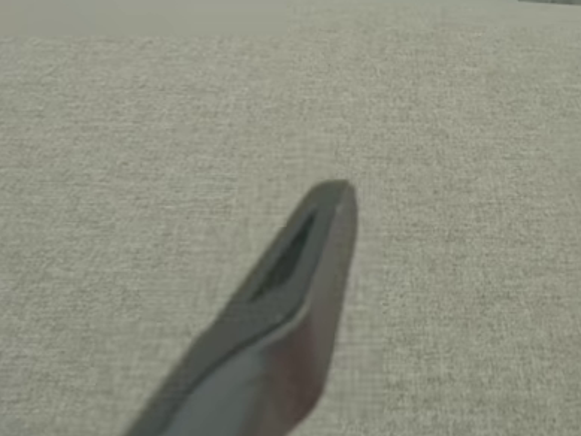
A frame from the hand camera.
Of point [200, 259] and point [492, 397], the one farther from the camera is point [200, 259].
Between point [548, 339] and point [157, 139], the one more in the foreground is point [548, 339].
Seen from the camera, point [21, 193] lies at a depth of 283mm.
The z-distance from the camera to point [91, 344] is 228mm.
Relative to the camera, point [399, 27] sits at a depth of 383mm.
